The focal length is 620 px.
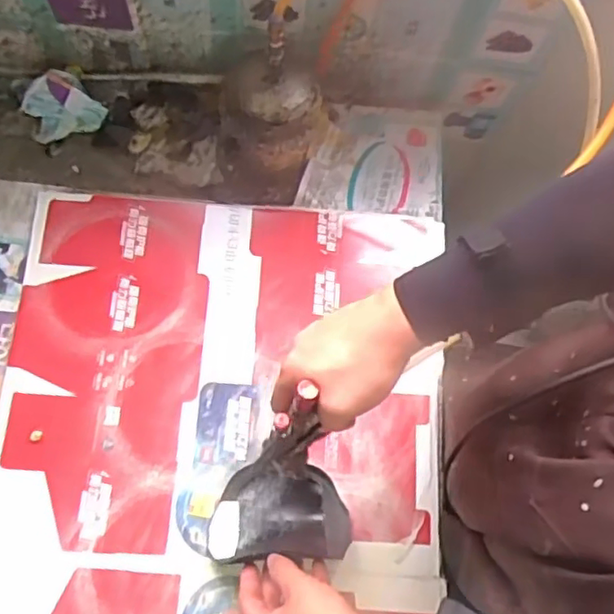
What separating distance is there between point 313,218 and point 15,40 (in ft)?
1.420

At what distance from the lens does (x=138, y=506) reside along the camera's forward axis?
64.3 centimetres

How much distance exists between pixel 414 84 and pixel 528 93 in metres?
0.142

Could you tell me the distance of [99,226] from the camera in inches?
29.12

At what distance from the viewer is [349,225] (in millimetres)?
749

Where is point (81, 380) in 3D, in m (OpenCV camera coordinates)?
(-0.246, 0.080, 0.680)

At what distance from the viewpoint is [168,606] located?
0.618m

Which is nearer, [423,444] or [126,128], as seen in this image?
[423,444]

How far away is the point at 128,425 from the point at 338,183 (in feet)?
1.214

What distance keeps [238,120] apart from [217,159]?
0.109m

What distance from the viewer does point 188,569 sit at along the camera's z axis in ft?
2.065

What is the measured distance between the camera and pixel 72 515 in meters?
0.636

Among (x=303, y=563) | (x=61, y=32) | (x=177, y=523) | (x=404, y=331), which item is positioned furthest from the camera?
(x=61, y=32)

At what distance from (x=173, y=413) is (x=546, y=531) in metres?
0.412

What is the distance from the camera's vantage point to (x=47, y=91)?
76.0cm

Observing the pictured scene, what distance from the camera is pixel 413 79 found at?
2.557ft

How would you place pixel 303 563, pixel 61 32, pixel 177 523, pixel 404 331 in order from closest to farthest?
pixel 404 331, pixel 303 563, pixel 177 523, pixel 61 32

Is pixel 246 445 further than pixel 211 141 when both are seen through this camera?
No

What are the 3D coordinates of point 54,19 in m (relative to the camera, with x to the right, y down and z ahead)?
(-0.296, -0.338, 0.733)

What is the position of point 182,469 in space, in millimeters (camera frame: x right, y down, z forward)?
(-131, 172, 660)

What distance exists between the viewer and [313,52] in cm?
75.2

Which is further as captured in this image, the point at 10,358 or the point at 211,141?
the point at 211,141

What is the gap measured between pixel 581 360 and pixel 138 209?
51.4 centimetres
